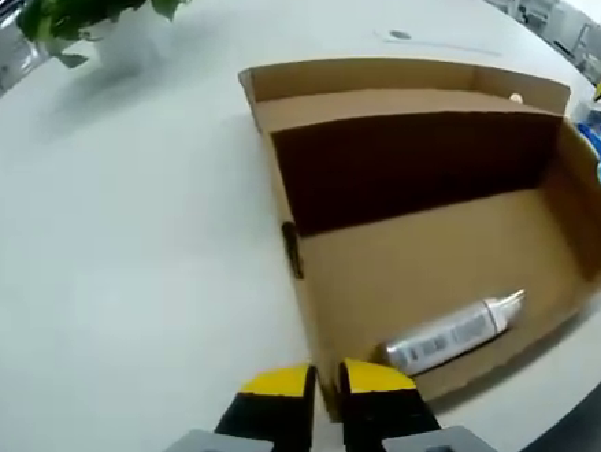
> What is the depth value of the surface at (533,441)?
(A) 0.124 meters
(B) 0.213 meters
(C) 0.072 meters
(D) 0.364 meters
(A) 0.124 meters
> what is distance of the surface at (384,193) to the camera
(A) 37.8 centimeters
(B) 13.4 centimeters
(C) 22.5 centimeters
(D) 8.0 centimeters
(C) 22.5 centimeters
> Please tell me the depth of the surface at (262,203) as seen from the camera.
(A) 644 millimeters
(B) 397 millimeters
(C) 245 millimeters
(C) 245 millimeters
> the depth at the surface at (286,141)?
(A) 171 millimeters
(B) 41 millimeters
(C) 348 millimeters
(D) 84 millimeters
(A) 171 millimeters
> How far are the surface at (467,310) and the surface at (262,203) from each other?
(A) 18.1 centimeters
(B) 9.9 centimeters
(A) 18.1 centimeters
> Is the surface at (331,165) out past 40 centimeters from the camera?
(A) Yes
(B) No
(B) No
